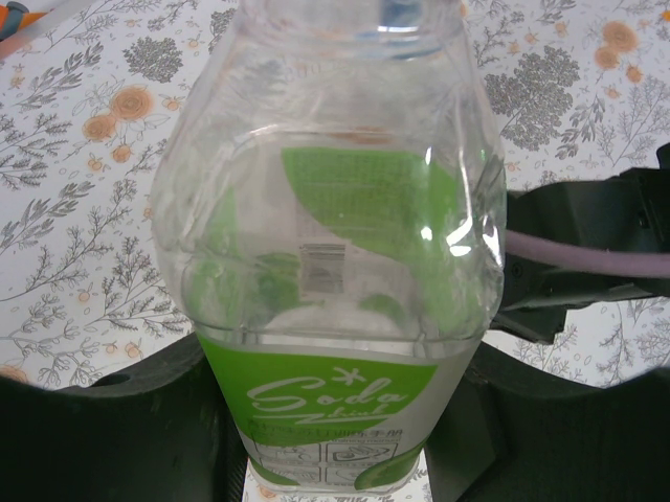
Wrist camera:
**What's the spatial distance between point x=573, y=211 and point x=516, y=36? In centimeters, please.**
around 44 cm

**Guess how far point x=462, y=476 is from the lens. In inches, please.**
around 3 in

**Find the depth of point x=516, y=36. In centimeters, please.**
around 50 cm

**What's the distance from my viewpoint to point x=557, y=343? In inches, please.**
around 16 in

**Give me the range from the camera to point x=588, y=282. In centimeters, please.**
around 18 cm

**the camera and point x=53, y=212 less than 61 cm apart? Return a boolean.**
true

